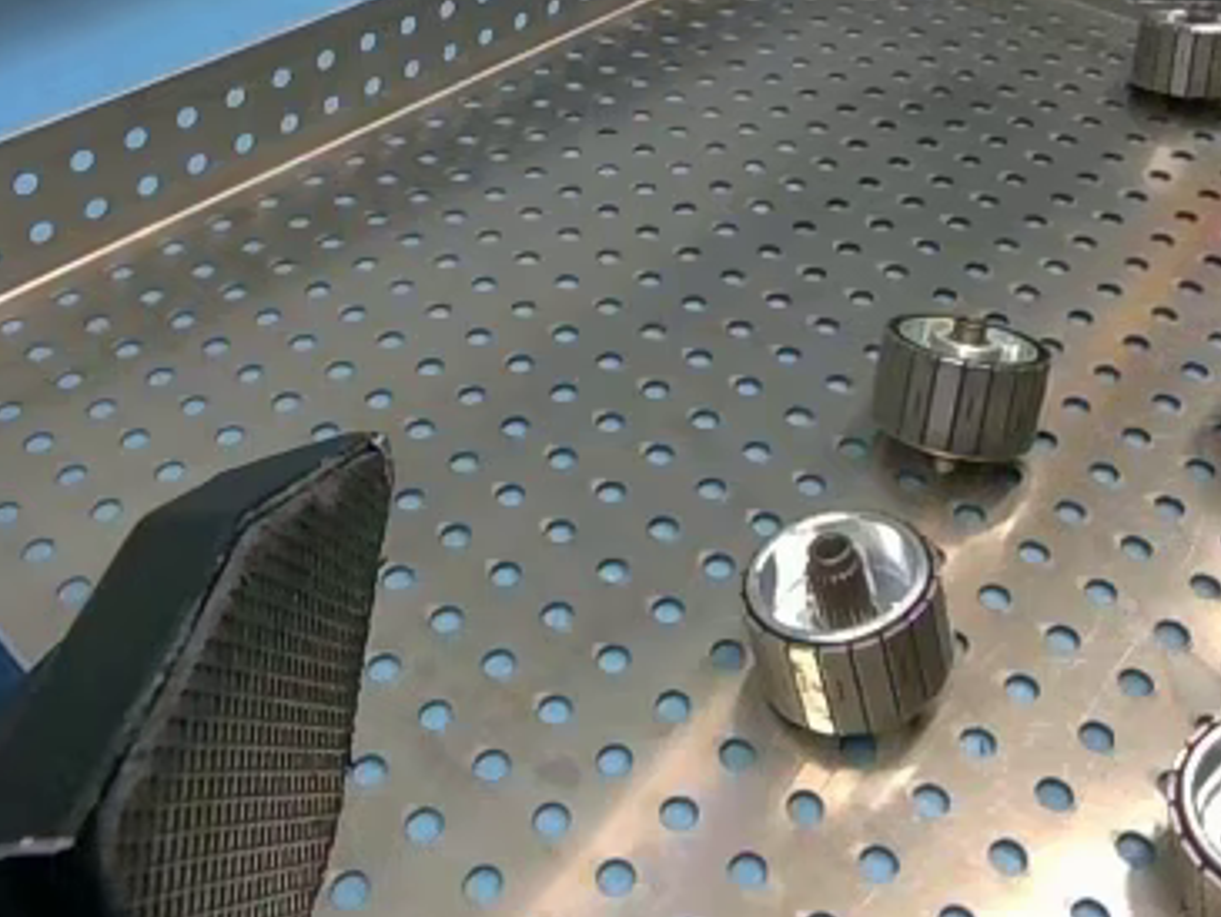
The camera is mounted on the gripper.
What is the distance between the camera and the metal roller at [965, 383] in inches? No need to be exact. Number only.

10

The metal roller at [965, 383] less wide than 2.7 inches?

yep

